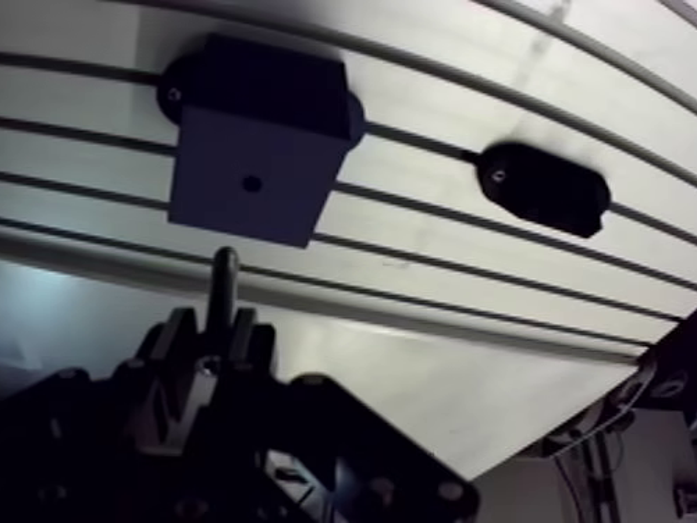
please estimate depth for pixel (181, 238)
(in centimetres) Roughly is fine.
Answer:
~37 centimetres.
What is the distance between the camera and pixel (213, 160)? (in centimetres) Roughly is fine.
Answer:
~23 centimetres.
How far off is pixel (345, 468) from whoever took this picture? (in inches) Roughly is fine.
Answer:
~4 inches.
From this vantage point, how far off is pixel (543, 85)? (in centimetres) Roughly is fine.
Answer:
~28 centimetres.
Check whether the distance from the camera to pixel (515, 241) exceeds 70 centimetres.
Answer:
Nope.
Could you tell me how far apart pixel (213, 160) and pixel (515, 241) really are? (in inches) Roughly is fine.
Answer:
~10 inches.
